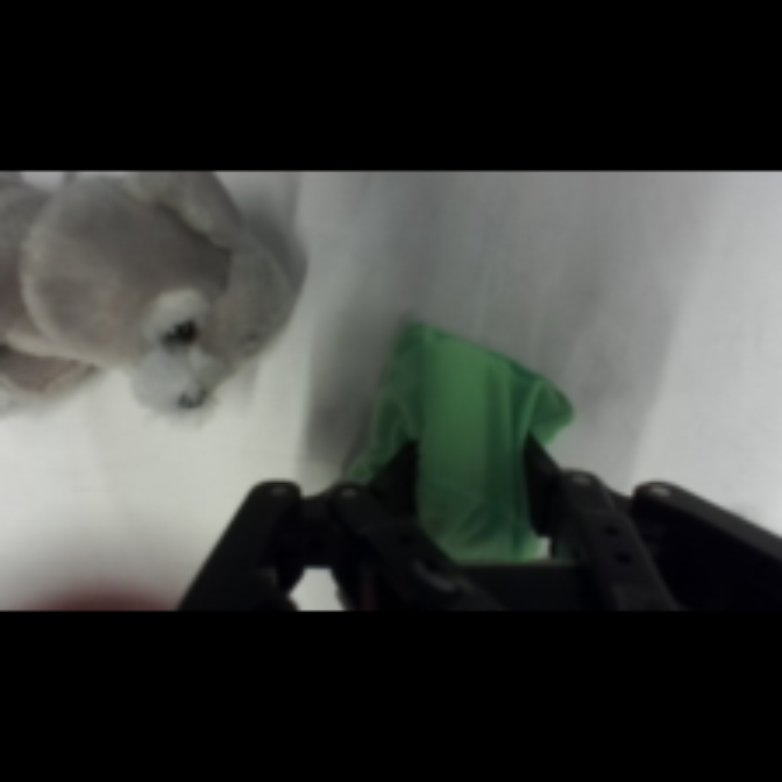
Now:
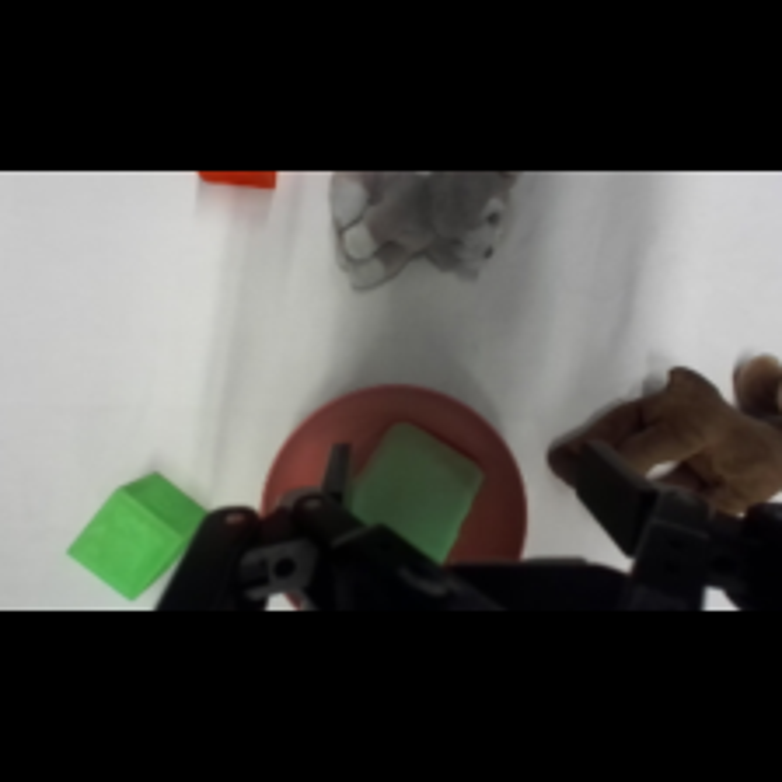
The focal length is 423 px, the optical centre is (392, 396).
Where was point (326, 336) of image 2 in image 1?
out of view
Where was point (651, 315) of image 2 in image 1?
[584, 456]
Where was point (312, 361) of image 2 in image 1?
out of view
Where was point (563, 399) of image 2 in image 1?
hidden
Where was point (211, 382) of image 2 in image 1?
out of view
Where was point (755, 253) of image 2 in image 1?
out of view
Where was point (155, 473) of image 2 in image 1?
out of view
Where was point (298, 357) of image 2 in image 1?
out of view
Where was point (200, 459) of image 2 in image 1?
out of view
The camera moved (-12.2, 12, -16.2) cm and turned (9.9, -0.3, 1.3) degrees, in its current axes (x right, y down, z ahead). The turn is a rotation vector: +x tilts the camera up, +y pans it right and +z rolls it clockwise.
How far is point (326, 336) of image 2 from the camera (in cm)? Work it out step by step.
Same point in image 1: out of view, so can't triangulate
Depth by eye ≈ 33.4 cm
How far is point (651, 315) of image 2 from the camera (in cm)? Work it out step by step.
Same point in image 1: (584, 456)
Lens distortion: small
With the camera's turn undone = (584, 456) rotated by (-9.9, 0.3, -1.3) degrees = (597, 529)
Shift in y = 529 − 315 = 214 px
Pixels from centre = 529 − 396 = 133 px
Depth = (focal length × move down − pixels from centre × move ahead) / shift = (423 × 12 − 133 × (-16.2)) / 214 = (5076 − (-2154.6)) / 214 = 7230.6 / 214 = 33.8 cm
